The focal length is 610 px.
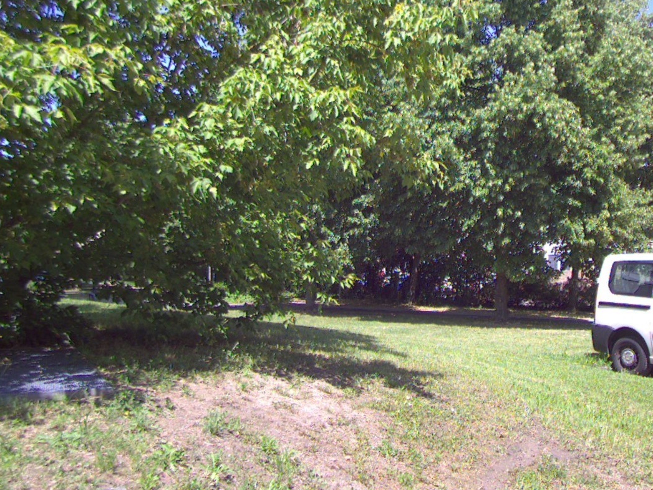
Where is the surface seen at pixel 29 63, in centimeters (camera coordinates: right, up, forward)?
(-129, 75, 283)

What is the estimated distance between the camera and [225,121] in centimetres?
505

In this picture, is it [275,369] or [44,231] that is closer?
[44,231]

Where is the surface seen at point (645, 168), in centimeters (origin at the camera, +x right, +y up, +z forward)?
(1225, 281, 2296)

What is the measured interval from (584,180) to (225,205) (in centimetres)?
1230

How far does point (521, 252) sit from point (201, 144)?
13414 millimetres

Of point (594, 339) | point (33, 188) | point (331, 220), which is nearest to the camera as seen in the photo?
point (33, 188)

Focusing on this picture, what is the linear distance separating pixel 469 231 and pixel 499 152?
9.58ft

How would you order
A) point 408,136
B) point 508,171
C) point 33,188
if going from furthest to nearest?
point 508,171, point 408,136, point 33,188

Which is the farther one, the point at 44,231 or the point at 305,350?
the point at 305,350

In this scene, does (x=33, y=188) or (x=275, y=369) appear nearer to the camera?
(x=33, y=188)

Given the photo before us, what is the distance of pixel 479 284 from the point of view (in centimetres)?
2933

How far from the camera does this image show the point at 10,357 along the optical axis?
4.75 meters

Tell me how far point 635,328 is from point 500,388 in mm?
4344

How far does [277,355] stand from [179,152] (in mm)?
2294

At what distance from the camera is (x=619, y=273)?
9702 millimetres

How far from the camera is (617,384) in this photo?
23.2 ft

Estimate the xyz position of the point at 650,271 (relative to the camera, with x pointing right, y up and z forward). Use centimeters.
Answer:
(502, -39, 919)

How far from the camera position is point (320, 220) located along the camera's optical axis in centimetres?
2051

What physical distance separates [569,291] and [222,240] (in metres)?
22.4

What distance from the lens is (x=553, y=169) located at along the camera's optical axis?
1942cm

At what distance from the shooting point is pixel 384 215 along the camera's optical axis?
21228 millimetres

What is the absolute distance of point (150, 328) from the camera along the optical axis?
5746 mm
